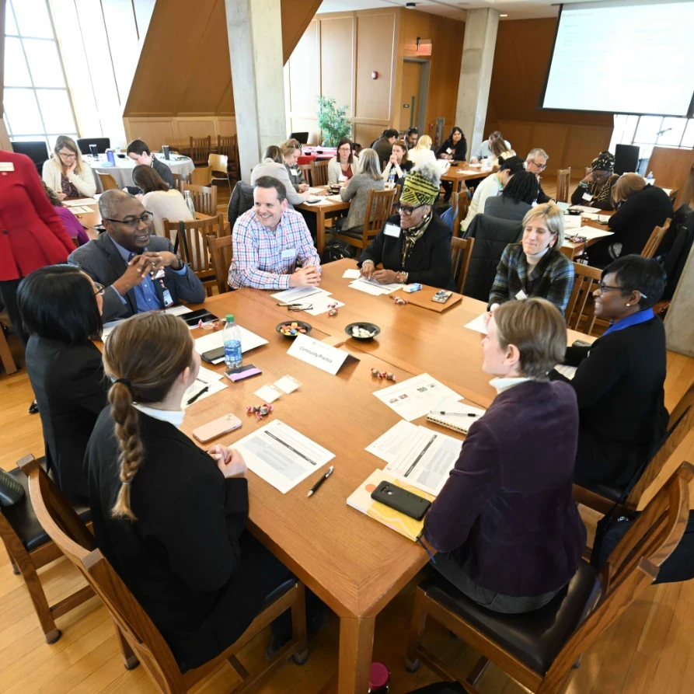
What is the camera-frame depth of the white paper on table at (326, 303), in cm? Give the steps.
Edges: (307, 312), (340, 301)
Actual size across the view ≈ 18.5 cm
Size in pixels = √((340 − 307)² + (312 − 301)²) = 35 px
Focal length ≈ 440 px
Distance = focal length × actual size ÷ size in pixels = 440 × 18.5 ÷ 35 = 232.6 cm
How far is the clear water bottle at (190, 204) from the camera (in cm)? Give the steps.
Edges: (185, 189), (194, 218)
Actual size across the view ≈ 27.0 cm
Size in pixels = √((194 − 185)² + (218 − 189)²) = 30 px
Distance = focal length × actual size ÷ size in pixels = 440 × 27.0 ÷ 30 = 396.0 cm
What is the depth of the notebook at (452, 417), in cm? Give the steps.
Edges: (426, 419), (485, 410)
Actual size across the view ≈ 20.1 cm
Size in pixels = √((485 − 426)² + (419 − 410)²) = 60 px
Distance = focal length × actual size ÷ size in pixels = 440 × 20.1 ÷ 60 = 147.4 cm
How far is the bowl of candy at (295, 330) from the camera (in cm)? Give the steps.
Edges: (276, 331), (311, 327)
Actual size across the view ≈ 16.4 cm
Size in pixels = √((311 − 276)² + (331 − 327)²) = 35 px
Distance = focal length × actual size ÷ size in pixels = 440 × 16.4 ÷ 35 = 206.2 cm
